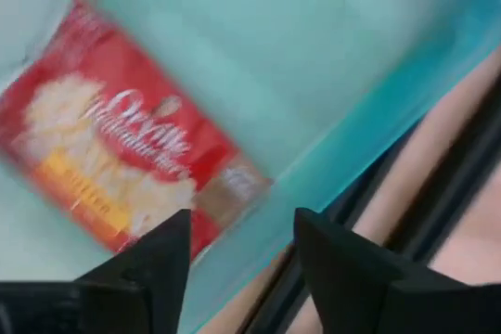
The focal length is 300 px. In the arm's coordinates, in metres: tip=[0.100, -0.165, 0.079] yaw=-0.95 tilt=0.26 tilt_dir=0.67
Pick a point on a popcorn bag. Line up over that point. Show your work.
Popcorn bag: pixel (111, 140)
Where the gripper would land: (232, 184)
Offset right in the picture ≈ -0.077 m
Offset up in the picture ≈ 0.028 m
Picture right, in the arm's axes = (cos(yaw), sin(yaw)) = (cos(-0.95), sin(-0.95)) = (0.582, -0.813)
Picture up, in the arm's axes = (-sin(yaw), cos(yaw)) = (0.813, 0.582)
Move = offset right × picture right + offset up × picture up = -0.077 × (0.582, -0.813) + 0.028 × (0.813, 0.582) = (-0.022, 0.079) m
Goal = tip + move = (0.100, -0.165) + (-0.022, 0.079) = (0.078, -0.086) m
Length of the move = √((-0.022)² + 0.079²) = 0.082 m
Lined up before the move (within 0.02 m)? 0.082 ≥ 0.02, so no
